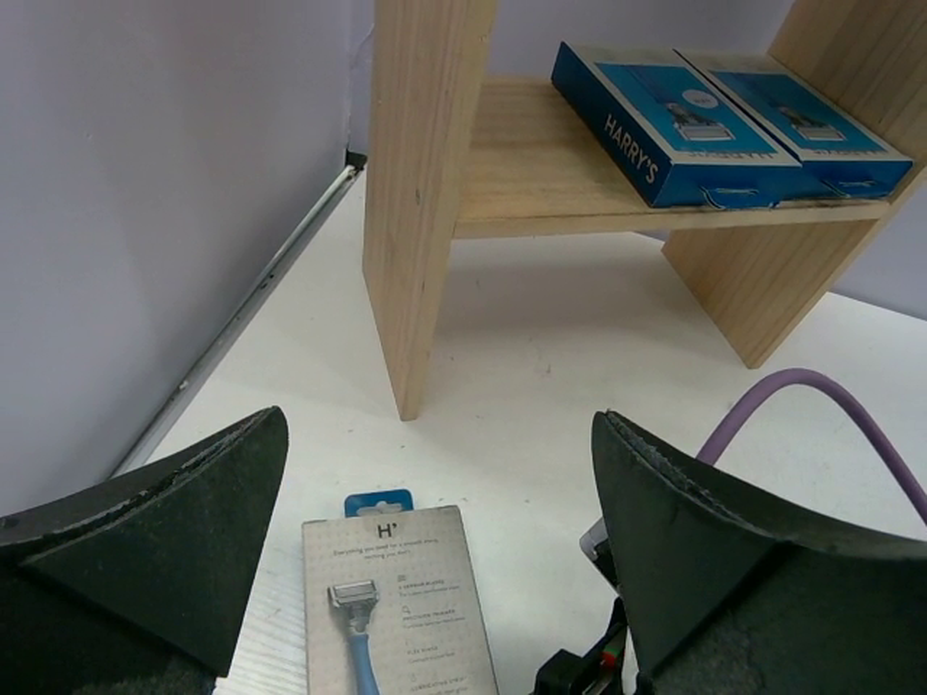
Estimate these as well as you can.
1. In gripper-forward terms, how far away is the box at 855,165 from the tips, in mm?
295
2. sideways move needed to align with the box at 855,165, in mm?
right 293
